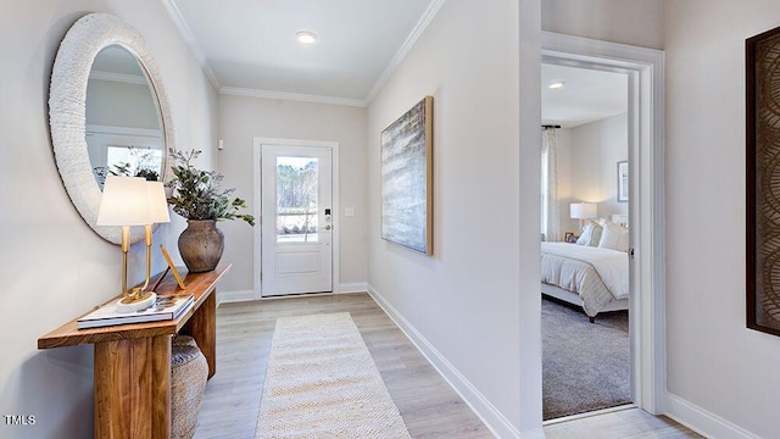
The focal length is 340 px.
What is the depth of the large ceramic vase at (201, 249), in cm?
205.3
